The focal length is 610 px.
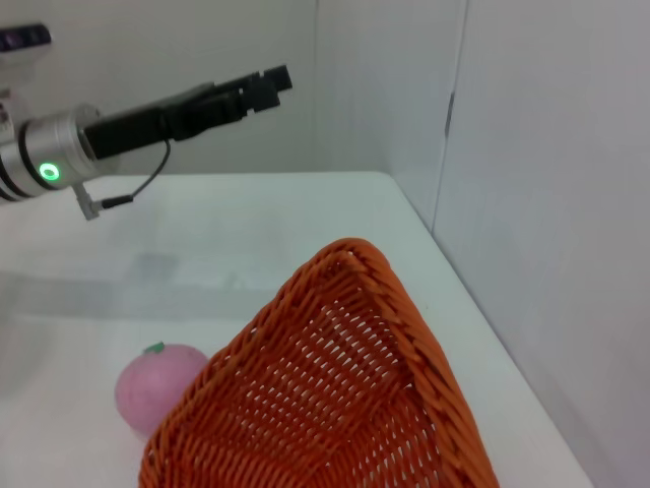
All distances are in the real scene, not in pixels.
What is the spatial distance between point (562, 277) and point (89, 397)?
39.5 centimetres

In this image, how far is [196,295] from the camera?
65.0 cm

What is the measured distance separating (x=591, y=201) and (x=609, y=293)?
0.214 ft

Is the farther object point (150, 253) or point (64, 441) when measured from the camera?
point (150, 253)

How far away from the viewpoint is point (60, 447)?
47.2cm

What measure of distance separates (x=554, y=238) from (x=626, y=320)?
97 millimetres

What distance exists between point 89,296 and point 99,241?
0.367 feet

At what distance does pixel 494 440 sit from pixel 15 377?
1.331 ft

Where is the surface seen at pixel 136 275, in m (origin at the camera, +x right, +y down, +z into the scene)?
(-0.213, 0.032, 0.675)

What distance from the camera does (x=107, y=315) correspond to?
613mm

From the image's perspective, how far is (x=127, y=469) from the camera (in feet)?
1.511

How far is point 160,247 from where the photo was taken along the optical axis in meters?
0.726

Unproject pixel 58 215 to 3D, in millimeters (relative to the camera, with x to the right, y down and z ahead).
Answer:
(-344, -38, 780)

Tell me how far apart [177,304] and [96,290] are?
0.090 meters

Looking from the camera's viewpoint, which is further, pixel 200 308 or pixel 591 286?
pixel 200 308

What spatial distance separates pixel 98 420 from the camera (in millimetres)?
499

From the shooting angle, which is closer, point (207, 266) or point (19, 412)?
point (19, 412)

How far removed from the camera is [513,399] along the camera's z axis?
0.527 meters

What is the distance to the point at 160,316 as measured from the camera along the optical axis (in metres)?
0.615

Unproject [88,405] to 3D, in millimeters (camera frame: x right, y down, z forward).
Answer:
(-200, 132, 512)

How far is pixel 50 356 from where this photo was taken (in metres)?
0.561
